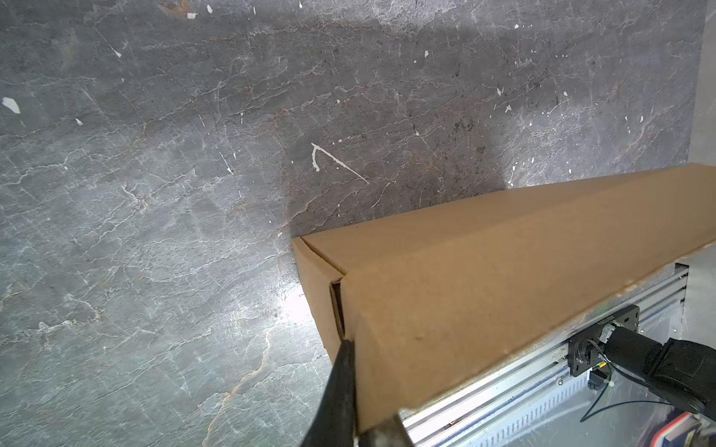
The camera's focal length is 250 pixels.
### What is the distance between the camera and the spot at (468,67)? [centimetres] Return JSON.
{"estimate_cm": 29}

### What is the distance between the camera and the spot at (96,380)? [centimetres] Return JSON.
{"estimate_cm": 20}

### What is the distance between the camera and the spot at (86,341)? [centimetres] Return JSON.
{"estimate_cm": 20}

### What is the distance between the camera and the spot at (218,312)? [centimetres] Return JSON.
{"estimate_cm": 23}

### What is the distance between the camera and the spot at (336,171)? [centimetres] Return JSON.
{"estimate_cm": 25}

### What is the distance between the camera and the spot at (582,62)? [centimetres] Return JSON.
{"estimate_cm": 36}

